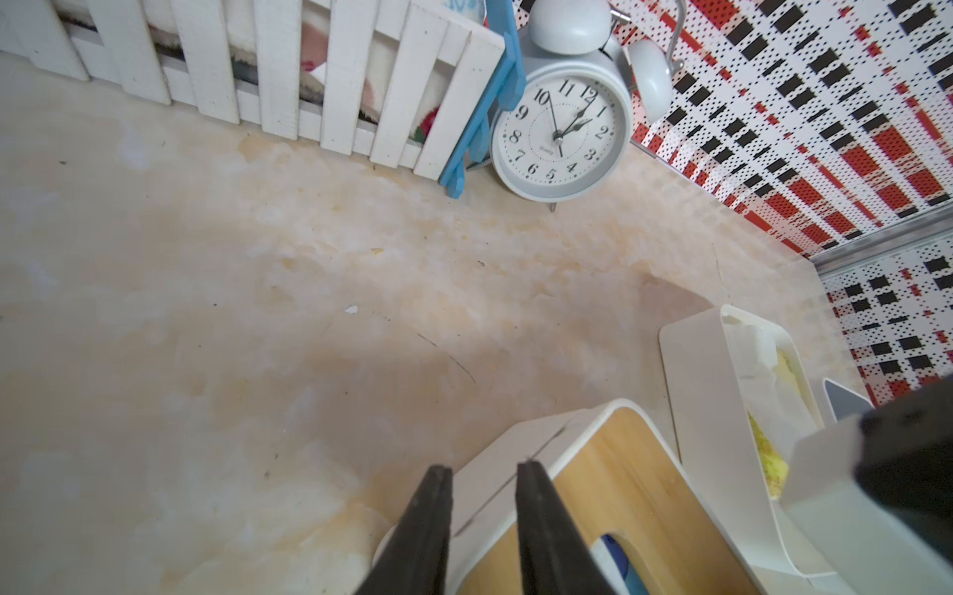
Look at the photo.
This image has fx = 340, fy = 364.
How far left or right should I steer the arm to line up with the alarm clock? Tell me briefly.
Looks like 5.8 centimetres to the right.
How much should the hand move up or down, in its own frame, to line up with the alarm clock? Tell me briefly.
Estimate: 7.2 centimetres up.
